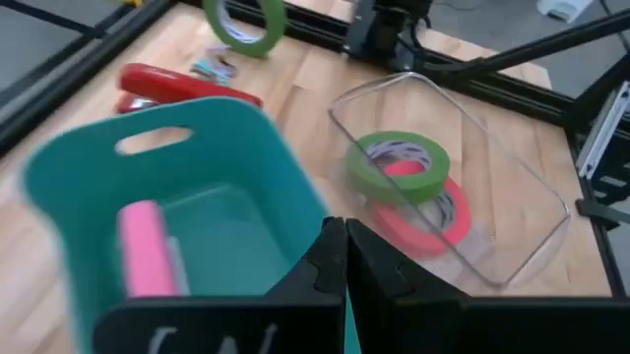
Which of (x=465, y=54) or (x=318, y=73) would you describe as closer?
(x=318, y=73)

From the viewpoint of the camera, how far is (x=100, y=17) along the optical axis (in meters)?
1.778

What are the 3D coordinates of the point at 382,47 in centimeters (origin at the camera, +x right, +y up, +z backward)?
(10.9, 22.3, -53.4)

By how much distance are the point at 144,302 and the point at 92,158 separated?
282mm

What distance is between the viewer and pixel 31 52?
1539 mm

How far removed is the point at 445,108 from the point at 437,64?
0.085 metres

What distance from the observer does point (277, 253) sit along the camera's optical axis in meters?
0.334

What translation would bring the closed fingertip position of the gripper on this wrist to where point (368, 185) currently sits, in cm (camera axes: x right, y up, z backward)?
(4.7, 1.3, -25.1)

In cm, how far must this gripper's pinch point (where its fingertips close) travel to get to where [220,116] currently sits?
22.6

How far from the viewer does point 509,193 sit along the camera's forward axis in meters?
0.453

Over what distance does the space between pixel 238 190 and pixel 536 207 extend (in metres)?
0.411

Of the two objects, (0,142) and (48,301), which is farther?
(0,142)

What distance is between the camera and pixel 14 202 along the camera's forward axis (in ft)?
1.042

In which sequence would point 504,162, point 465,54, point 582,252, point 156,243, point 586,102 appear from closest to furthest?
1. point 156,243
2. point 582,252
3. point 504,162
4. point 586,102
5. point 465,54

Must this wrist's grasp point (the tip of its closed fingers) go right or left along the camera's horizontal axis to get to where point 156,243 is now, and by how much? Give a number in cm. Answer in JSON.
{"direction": "left", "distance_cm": 13.5}

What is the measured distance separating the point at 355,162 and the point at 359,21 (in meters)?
0.349

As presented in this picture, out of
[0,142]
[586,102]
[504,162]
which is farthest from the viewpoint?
[586,102]

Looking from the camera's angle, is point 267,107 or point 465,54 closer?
point 267,107

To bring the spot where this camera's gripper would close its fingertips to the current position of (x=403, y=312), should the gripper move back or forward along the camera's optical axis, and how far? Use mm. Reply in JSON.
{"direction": "back", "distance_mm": 55}

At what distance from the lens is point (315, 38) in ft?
1.818

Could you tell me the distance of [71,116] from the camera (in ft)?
1.269

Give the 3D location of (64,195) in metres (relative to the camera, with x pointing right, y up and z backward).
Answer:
(-0.200, -0.012, -0.249)

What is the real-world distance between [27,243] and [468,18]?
3.134 meters

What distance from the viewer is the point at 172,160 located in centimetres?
31.1

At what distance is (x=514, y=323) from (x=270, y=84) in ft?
1.601

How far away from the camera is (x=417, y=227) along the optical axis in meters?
0.359

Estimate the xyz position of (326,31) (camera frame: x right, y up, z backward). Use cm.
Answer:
(1.6, 27.3, -58.3)
